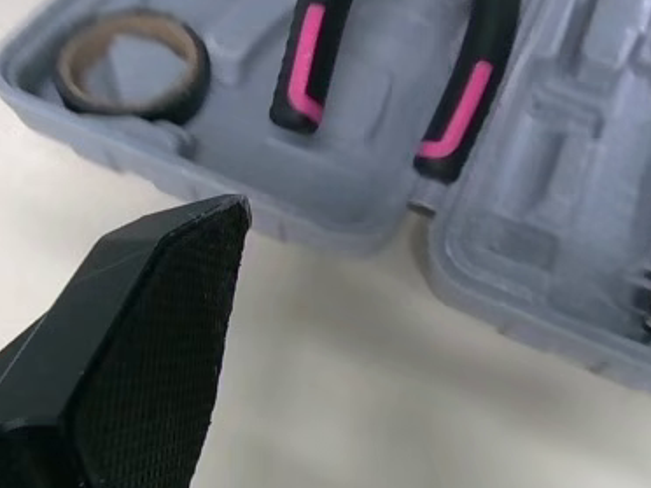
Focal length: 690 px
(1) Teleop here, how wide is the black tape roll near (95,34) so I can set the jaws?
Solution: 43 mm
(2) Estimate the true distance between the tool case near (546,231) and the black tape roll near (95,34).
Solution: 143 mm
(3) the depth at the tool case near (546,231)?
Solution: 189 mm
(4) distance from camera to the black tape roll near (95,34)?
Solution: 201 mm
